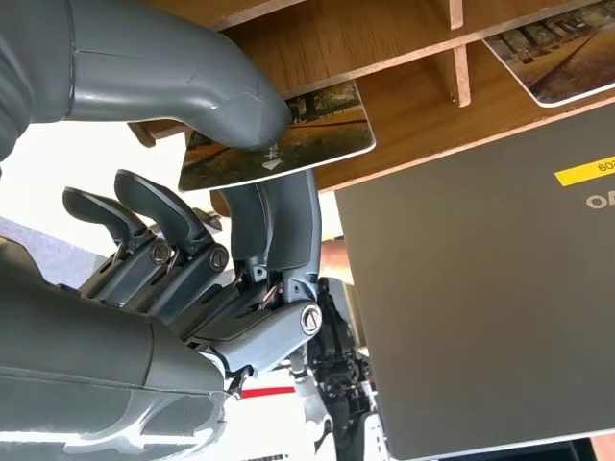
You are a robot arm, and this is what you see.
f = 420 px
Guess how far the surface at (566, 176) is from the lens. ~268 millimeters
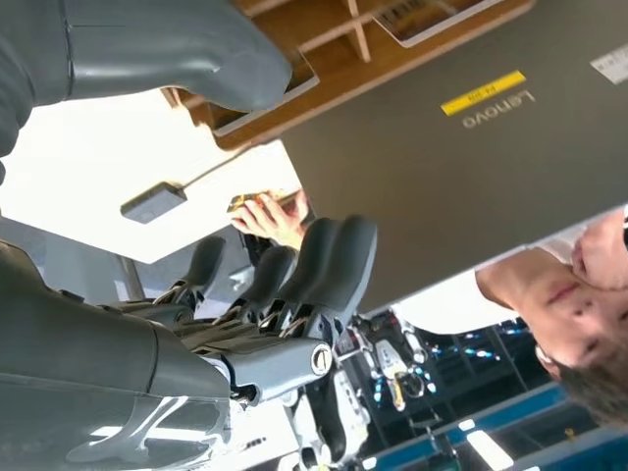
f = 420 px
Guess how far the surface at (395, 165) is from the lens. ~362 millimeters
